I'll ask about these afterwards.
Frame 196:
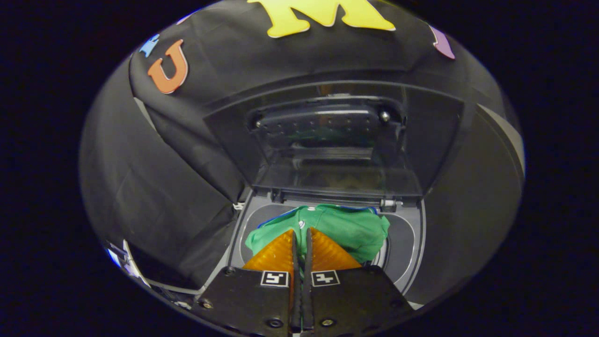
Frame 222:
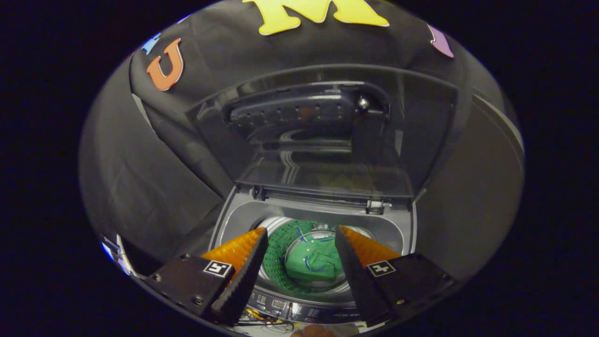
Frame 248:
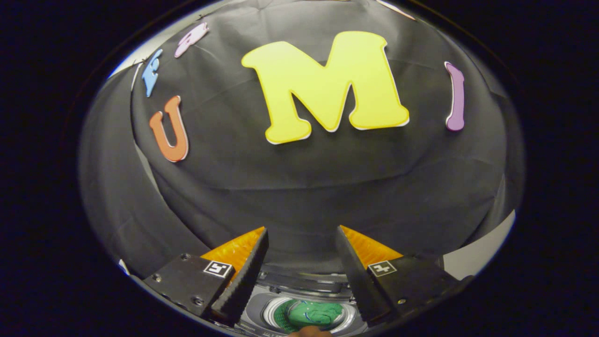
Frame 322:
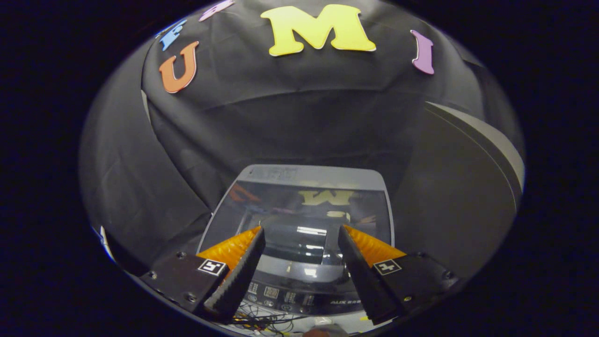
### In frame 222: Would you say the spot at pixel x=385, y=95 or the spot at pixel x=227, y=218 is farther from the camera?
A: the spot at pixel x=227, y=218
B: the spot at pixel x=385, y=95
A: the spot at pixel x=227, y=218

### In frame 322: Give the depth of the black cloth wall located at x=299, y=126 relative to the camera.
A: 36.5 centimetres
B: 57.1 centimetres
B: 57.1 centimetres

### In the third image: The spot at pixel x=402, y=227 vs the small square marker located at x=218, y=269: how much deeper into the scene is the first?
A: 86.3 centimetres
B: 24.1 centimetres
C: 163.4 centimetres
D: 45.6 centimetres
D: 45.6 centimetres

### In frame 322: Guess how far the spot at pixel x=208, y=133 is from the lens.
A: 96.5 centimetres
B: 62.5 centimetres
B: 62.5 centimetres

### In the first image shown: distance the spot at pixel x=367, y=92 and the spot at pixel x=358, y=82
1.5 centimetres

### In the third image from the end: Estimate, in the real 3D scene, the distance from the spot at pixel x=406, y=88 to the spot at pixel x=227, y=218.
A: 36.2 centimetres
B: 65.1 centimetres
A: 36.2 centimetres

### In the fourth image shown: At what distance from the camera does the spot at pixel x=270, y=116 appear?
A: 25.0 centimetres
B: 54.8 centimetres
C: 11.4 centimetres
B: 54.8 centimetres

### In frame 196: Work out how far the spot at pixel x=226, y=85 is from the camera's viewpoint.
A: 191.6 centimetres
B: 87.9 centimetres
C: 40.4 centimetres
C: 40.4 centimetres

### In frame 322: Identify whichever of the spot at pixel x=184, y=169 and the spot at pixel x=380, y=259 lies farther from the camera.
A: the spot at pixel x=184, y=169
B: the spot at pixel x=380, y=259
A: the spot at pixel x=184, y=169

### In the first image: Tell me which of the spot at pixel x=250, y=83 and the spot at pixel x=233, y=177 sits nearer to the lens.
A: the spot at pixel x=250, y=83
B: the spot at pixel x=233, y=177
A: the spot at pixel x=250, y=83

